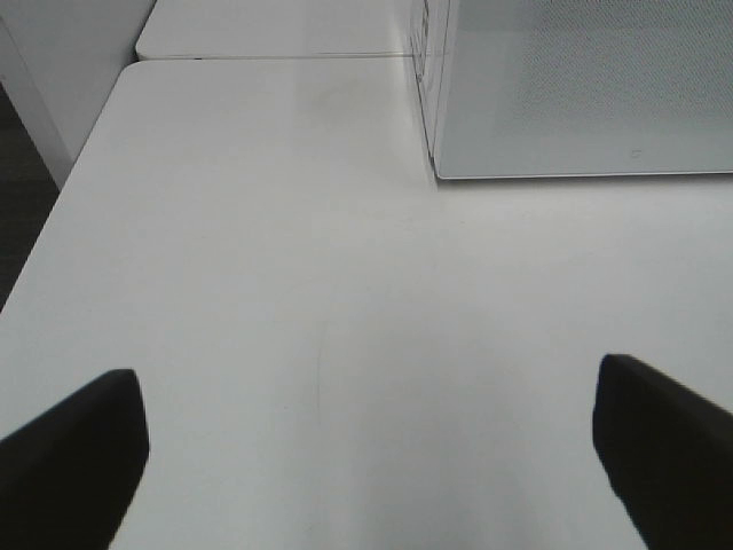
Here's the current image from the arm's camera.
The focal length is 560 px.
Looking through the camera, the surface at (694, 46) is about 43 cm away.
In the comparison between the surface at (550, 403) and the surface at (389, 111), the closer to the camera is the surface at (550, 403).
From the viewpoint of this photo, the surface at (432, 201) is 53 cm away.
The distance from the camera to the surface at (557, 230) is 50 cm.
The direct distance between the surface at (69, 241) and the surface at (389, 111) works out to 34 cm.
